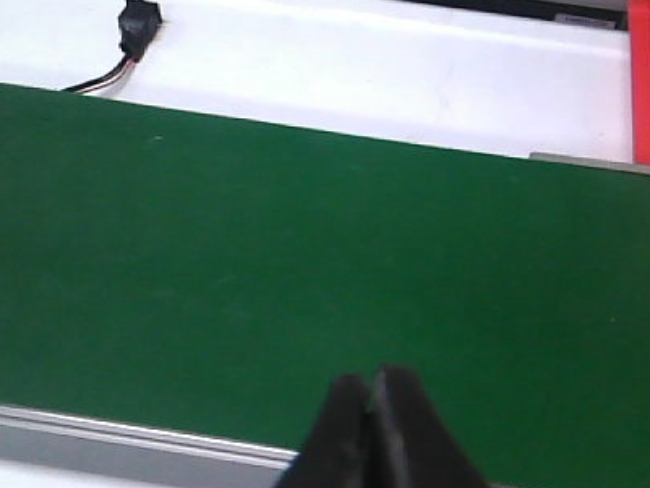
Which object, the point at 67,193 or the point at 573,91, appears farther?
the point at 573,91

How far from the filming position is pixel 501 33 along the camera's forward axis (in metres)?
0.499

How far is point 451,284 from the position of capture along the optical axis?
1.067 ft

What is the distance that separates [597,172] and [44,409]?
249 mm

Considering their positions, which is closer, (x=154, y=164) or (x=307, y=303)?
(x=307, y=303)

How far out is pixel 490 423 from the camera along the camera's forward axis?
0.293 metres

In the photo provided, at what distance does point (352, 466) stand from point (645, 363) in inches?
9.80

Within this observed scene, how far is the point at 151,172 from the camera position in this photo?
1.179 feet

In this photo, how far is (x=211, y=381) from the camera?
0.306 metres

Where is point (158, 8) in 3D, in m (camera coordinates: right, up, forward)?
(-0.104, 0.147, 0.500)

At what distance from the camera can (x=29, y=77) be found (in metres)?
0.481

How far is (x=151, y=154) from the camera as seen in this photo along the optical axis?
1.195 feet

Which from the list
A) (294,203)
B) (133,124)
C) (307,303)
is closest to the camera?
(307,303)

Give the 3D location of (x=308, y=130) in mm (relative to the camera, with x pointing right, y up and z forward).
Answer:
(-8, 53, 370)

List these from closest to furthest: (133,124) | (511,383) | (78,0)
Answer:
(511,383), (133,124), (78,0)

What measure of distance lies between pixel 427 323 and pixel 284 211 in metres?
0.080

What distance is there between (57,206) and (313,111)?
0.553ft

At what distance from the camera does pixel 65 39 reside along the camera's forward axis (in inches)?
19.58

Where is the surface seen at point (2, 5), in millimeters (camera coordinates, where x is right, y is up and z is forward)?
(-203, 151, 514)

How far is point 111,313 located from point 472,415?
0.147 metres

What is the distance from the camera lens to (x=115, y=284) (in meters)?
0.330

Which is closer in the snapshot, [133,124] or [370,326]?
[370,326]

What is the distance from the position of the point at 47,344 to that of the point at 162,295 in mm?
46
